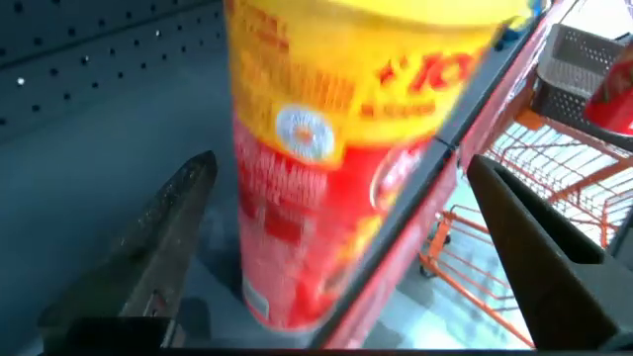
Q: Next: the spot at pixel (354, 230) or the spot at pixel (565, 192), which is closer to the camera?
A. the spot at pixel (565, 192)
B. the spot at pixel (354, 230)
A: B
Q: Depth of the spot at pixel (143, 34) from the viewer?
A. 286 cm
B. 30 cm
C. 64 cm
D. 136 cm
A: B
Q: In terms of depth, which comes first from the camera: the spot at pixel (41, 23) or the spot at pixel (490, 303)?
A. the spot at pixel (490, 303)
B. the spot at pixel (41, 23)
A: B
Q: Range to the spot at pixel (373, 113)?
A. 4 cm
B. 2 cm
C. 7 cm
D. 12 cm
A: C
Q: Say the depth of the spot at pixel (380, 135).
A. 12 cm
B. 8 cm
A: B
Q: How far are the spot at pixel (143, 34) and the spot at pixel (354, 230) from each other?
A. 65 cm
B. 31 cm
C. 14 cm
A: B
